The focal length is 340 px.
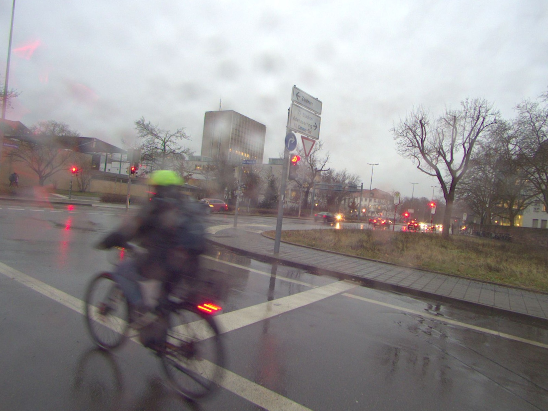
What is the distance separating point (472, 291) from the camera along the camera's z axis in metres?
8.11

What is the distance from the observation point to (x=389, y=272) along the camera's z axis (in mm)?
9638

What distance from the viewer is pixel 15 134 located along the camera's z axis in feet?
37.0

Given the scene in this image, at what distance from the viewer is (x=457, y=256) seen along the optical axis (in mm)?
12988

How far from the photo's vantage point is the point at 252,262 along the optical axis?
9.48 m

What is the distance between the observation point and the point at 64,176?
5236 cm

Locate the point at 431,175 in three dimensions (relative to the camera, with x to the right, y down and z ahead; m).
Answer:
(12.28, -2.28, 25.78)

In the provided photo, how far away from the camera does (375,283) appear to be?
831cm

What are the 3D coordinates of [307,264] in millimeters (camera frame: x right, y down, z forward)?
(949, 1615, 9541)

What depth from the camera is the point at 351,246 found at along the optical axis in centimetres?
1340

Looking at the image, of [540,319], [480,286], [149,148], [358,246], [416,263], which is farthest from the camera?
[149,148]

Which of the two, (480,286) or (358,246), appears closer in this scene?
(480,286)

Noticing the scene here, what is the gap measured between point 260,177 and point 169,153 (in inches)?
1939

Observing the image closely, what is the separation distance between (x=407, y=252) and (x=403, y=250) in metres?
0.70

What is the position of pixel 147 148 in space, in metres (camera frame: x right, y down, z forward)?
(-19.29, -8.43, 53.15)

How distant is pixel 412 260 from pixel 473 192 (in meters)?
58.9

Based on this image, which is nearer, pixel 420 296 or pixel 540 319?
pixel 540 319

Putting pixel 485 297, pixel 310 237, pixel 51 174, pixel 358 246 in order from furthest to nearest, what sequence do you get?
pixel 51 174 → pixel 310 237 → pixel 358 246 → pixel 485 297

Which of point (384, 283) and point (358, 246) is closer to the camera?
point (384, 283)

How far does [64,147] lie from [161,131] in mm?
16959

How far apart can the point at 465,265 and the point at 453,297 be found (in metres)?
4.67

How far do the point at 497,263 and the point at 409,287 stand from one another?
5911 millimetres

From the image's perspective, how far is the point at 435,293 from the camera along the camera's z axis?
7533mm
